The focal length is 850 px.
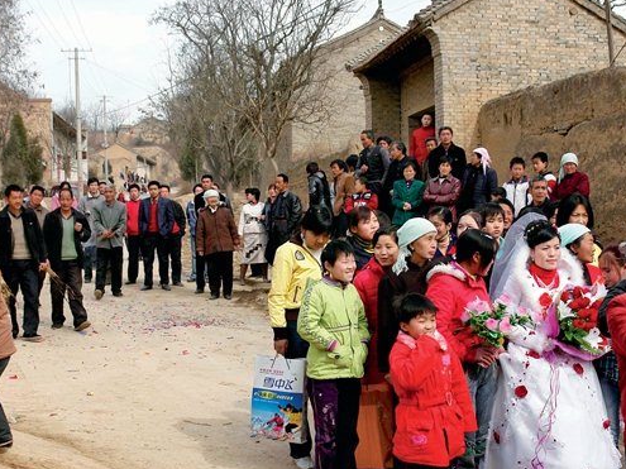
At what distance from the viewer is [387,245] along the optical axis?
5775 mm

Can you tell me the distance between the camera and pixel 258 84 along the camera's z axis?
24.1 m

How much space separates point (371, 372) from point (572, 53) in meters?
17.3

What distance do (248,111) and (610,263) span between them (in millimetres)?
18669

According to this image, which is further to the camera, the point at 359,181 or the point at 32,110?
the point at 32,110

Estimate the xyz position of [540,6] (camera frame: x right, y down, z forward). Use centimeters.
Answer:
(551, -549, 2068)

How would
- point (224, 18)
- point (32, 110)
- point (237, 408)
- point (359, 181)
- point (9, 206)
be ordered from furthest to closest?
point (32, 110) → point (224, 18) → point (359, 181) → point (9, 206) → point (237, 408)

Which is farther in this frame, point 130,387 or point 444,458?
point 130,387

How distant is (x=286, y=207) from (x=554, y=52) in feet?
31.6

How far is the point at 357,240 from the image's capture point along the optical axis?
622cm

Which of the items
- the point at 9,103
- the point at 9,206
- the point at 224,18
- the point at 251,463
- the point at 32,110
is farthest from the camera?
the point at 32,110

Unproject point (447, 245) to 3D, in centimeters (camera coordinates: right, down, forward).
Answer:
(119, 10, 750)

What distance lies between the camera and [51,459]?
623 centimetres

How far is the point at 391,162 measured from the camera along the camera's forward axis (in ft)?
44.2

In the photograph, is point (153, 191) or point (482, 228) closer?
point (482, 228)

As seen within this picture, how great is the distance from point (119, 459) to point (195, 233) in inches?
345

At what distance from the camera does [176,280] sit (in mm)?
16310

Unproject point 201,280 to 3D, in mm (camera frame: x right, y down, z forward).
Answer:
(-2015, 832, 15497)

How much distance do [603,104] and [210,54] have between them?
57.5 ft

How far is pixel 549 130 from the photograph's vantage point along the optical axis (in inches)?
533

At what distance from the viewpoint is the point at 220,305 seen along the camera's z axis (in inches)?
559

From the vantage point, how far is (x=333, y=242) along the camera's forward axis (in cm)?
581

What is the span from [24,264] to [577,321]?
25.5 feet
